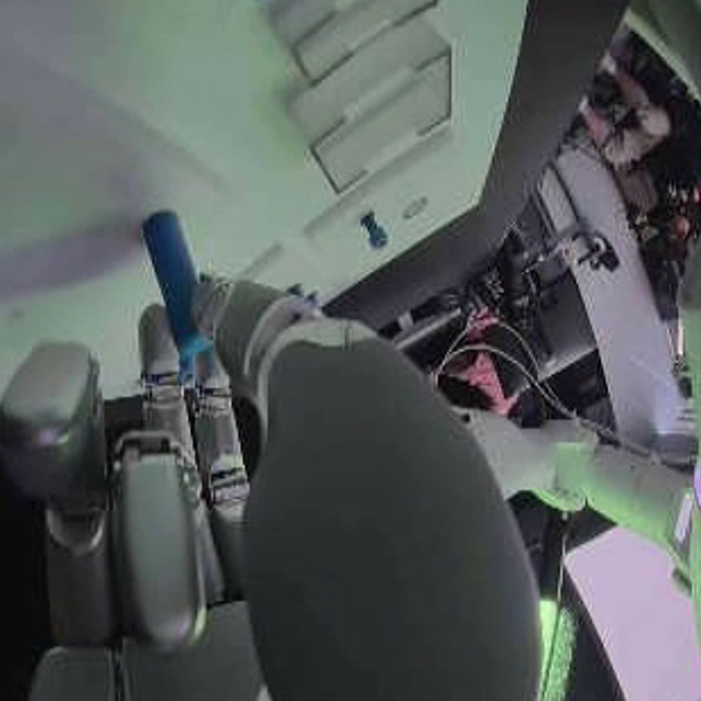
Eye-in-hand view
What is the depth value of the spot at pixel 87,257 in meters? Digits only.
0.101
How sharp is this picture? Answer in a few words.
Rather soft and slightly blurry.
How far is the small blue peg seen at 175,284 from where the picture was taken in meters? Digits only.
0.108
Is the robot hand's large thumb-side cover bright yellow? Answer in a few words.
No, it's dark grey.
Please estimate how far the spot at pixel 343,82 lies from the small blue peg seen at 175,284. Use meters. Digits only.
0.091
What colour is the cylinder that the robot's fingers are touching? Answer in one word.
Blue
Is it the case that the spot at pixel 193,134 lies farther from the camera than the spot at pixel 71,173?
Yes.
